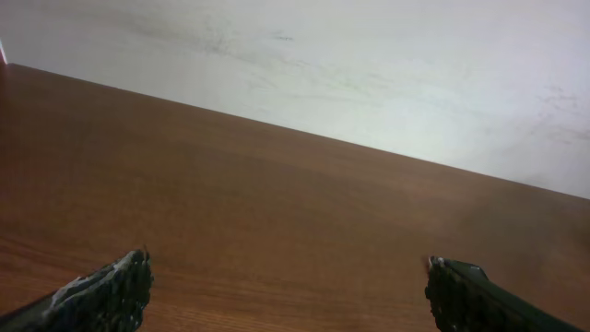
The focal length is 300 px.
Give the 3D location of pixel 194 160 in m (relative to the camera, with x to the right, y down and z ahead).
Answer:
(-0.149, -0.008, 0.444)

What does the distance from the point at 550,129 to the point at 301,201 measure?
1.815 feet

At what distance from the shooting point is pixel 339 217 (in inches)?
16.14

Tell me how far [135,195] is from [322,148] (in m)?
0.339

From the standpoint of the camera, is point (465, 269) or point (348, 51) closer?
point (465, 269)

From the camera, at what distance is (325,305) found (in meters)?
0.287

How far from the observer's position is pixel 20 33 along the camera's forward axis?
1.790ft

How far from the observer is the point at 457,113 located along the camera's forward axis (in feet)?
1.946

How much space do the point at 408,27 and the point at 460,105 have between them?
0.616ft

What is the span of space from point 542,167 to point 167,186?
0.747 meters

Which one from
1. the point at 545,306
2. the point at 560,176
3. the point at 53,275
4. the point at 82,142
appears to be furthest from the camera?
the point at 560,176

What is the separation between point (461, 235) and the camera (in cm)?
43.9

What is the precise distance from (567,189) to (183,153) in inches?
32.03

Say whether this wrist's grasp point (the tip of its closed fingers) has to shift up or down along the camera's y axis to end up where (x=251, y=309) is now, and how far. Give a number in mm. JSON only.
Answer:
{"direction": "down", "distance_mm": 94}

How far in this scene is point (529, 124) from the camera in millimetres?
598

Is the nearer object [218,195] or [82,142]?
[218,195]

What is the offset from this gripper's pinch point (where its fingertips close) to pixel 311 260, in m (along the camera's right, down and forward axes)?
(0.018, 0.071, 0.237)

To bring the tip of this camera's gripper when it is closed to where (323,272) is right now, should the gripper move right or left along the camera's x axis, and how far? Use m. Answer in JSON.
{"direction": "right", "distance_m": 0.030}

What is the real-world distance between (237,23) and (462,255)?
0.513 m

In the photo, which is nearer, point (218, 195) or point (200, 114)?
point (218, 195)

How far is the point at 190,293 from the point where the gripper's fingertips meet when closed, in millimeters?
209

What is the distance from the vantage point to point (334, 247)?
35.8 centimetres

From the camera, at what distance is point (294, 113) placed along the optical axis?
60.7cm

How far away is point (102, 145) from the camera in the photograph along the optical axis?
1.389 feet

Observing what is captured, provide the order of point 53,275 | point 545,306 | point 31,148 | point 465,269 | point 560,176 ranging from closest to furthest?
point 465,269, point 53,275, point 545,306, point 31,148, point 560,176

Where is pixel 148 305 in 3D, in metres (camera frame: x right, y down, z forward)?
(-0.122, 0.116, 0.247)

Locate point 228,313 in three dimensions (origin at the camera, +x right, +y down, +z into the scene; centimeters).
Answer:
(-5.9, 12.7, 25.9)
